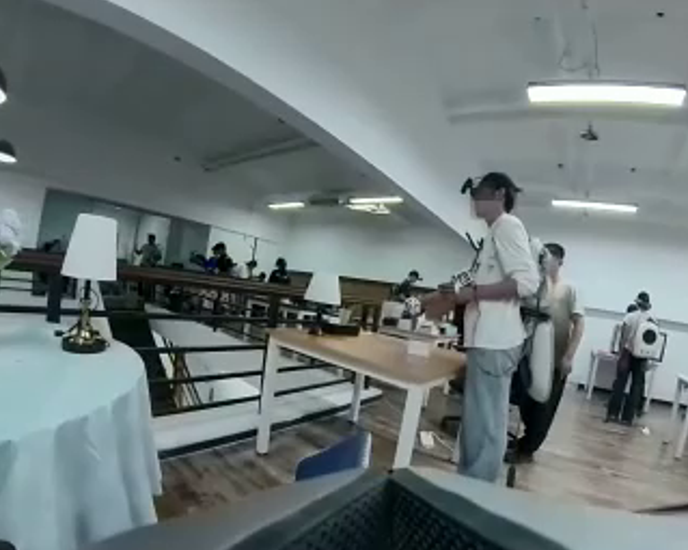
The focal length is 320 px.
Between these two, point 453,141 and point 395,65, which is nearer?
point 395,65

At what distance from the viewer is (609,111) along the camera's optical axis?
253.2 centimetres

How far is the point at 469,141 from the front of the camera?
4295mm

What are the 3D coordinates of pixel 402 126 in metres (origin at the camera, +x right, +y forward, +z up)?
(0.555, 3.131, 1.504)

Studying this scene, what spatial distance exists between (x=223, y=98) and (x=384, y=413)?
450.3 centimetres

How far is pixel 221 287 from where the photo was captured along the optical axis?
6.219ft

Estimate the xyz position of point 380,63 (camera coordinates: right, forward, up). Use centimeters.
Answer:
(29.3, 275.8, 195.1)

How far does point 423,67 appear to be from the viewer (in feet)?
10.708

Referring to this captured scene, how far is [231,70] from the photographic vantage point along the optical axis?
67.46 inches

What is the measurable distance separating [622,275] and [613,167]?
1836 millimetres

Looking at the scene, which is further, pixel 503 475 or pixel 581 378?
pixel 581 378

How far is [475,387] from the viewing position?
54.87 inches

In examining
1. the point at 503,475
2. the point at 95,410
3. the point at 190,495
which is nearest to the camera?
the point at 95,410

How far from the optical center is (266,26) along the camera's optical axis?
1.821m

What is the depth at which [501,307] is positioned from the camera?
4.445 ft

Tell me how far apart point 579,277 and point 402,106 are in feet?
13.437

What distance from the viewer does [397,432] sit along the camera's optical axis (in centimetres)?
232.0

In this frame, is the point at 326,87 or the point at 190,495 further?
the point at 326,87

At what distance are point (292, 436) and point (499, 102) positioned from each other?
4.033 metres

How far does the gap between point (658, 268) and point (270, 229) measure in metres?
7.132

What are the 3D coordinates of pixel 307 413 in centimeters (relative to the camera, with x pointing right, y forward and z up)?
(-29.0, 230.2, -102.2)

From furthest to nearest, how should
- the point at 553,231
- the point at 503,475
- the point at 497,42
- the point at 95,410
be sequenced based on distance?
the point at 553,231
the point at 497,42
the point at 503,475
the point at 95,410

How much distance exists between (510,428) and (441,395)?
3.333ft
